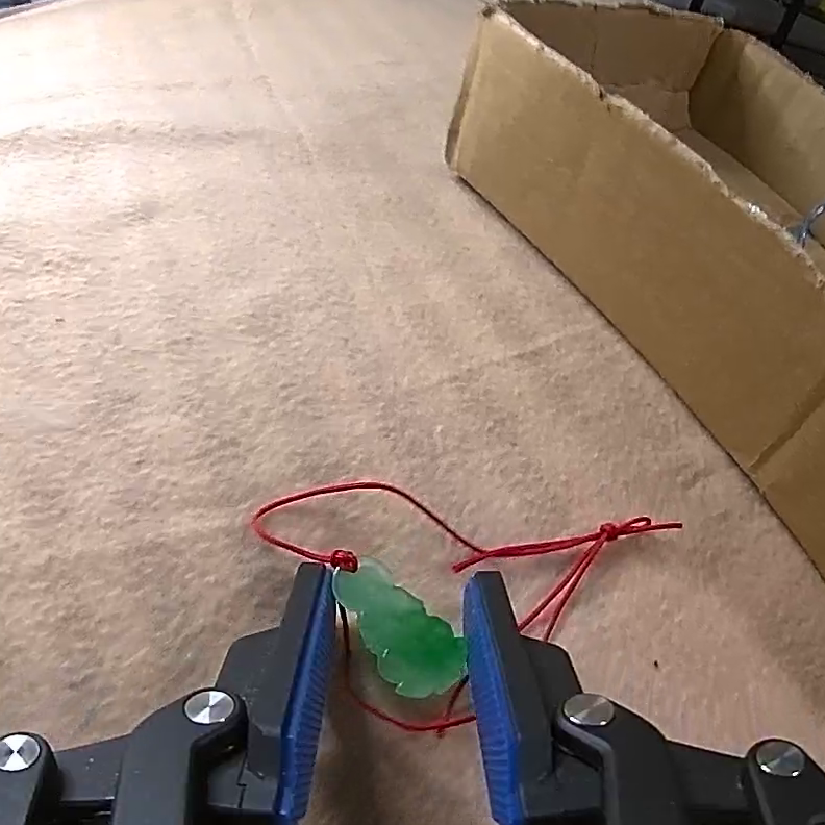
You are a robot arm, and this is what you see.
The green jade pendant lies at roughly 0.12m from the camera.
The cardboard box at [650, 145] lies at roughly 0.14m from the camera.
